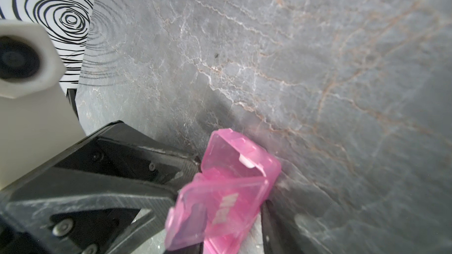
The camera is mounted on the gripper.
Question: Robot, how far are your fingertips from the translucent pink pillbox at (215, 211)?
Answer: Close to 0.023 metres.

